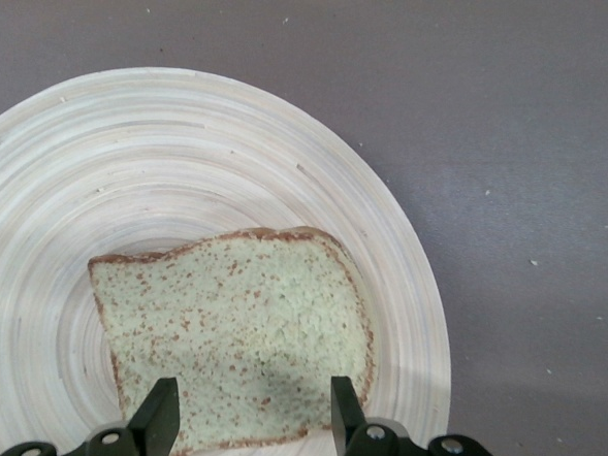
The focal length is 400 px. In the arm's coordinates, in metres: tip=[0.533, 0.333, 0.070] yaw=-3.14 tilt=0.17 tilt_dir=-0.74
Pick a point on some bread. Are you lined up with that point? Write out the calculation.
Bread: pixel (237, 321)
Spot straight below the gripper: (266, 369)
Offset right in the picture ≈ -0.014 m
Offset up in the picture ≈ 0.023 m
Picture right, in the arm's axes = (cos(yaw), sin(yaw)) = (cos(-3.14), sin(-3.14)) = (-1.000, -0.002)
Picture up, in the arm's axes = (-sin(yaw), cos(yaw)) = (0.002, -1.000)
Move = offset right · picture right + offset up · picture up = -0.014 · (-1.000, -0.002) + 0.023 · (0.002, -1.000) = (0.014, -0.023) m
New position = tip + move = (0.533, 0.333) + (0.014, -0.023) = (0.547, 0.310) m
Distance to move = √(0.014² + (-0.023)²) = 0.027 m
Lined up (within 0.02 m)? 0.027 ≥ 0.02, so no
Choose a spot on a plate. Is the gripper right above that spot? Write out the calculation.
Plate: pixel (62, 186)
Spot straight below the gripper: (266, 369)
Offset right in the picture ≈ -0.107 m
Offset up in the picture ≈ 0.094 m
Picture right, in the arm's axes = (cos(yaw), sin(yaw)) = (cos(-3.14), sin(-3.14)) = (-1.000, -0.002)
Picture up, in the arm's axes = (-sin(yaw), cos(yaw)) = (0.002, -1.000)
Move = offset right · picture right + offset up · picture up = -0.107 · (-1.000, -0.002) + 0.094 · (0.002, -1.000) = (0.107, -0.094) m
New position = tip + move = (0.533, 0.333) + (0.107, -0.094) = (0.640, 0.239) m
Distance to move = √(0.107² + (-0.094)²) = 0.142 m
Lined up (within 0.02 m)? 0.142 ≥ 0.02, so no
